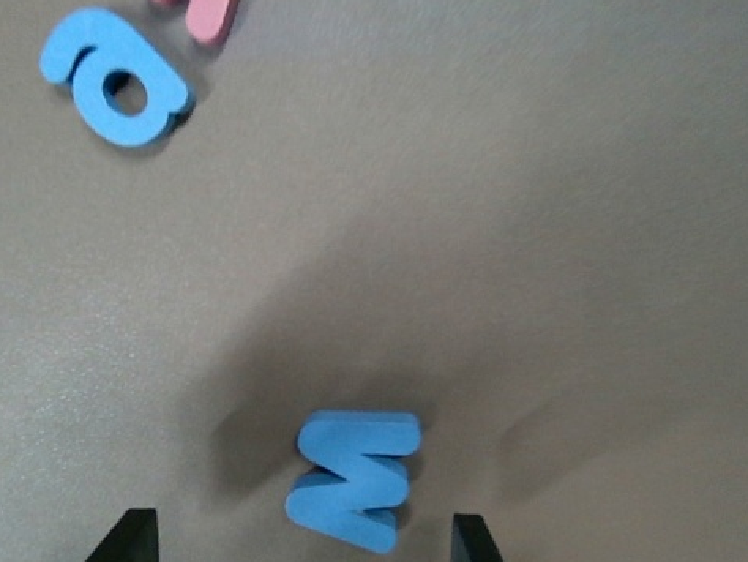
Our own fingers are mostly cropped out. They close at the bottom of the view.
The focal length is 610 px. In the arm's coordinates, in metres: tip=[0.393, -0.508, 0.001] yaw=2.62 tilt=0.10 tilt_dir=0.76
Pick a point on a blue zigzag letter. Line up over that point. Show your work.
Blue zigzag letter: pixel (346, 504)
Where the gripper would land: (307, 533)
Error right in the picture ≈ 0.011 m
Error up in the picture ≈ 0.013 m
Picture right, in the arm's axes = (cos(yaw), sin(yaw)) = (cos(2.62), sin(2.62)) = (-0.867, 0.498)
Picture up, in the arm's axes = (-sin(yaw), cos(yaw)) = (-0.498, -0.867)
Move = error right × picture right + error up × picture up = 0.011 × (-0.867, 0.498) + 0.013 × (-0.498, -0.867) = (-0.016, -0.006) m
Goal = tip + move = (0.393, -0.508) + (-0.016, -0.006) = (0.377, -0.514) m
Length of the move = √((-0.016)² + (-0.006)²) = 0.017 m
Lined up before the move (within 0.02 m)? 0.017 < 0.02, so yes
